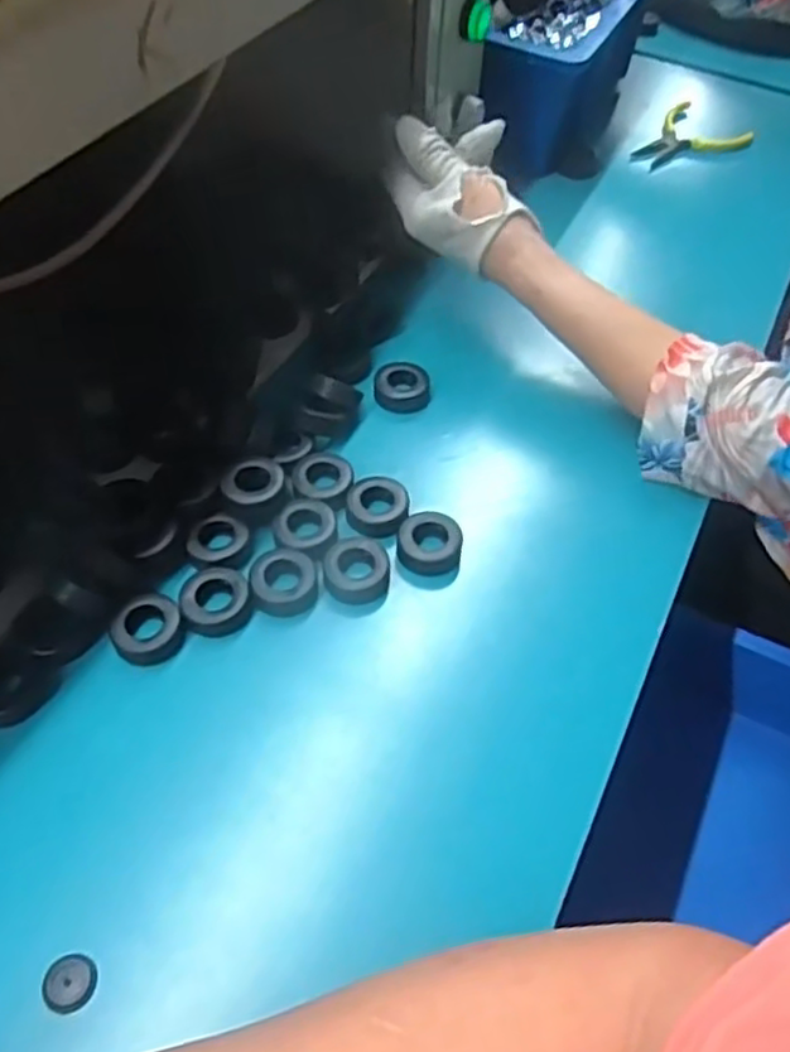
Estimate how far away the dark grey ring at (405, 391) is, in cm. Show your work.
Edges: (373, 388), (430, 388)
Real size ≈ 3.9 cm
Size in pixels = 430 - 373 = 57 px
Focal length ≈ 830 px
Distance from the camera = focal length × real size / size in pixels = 830 × 3.9 / 57 = 56.8 cm
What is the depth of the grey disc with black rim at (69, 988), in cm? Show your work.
Edges: (69, 954), (69, 1013)
Real size ≈ 2.5 cm
Size in pixels = 1013 - 954 = 59 px
Distance from the camera = focal length × real size / size in pixels = 830 × 2.5 / 59 = 35.2 cm
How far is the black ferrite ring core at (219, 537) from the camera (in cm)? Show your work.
Edges: (186, 541), (253, 541)
Real size ≈ 3.8 cm
Size in pixels = 253 - 186 = 67 px
Distance from the camera = focal length × real size / size in pixels = 830 × 3.8 / 67 = 47.1 cm
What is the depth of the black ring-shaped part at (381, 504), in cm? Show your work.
Edges: (345, 507), (409, 507)
Real size ≈ 3.8 cm
Size in pixels = 409 - 345 = 64 px
Distance from the camera = focal length × real size / size in pixels = 830 × 3.8 / 64 = 49.3 cm
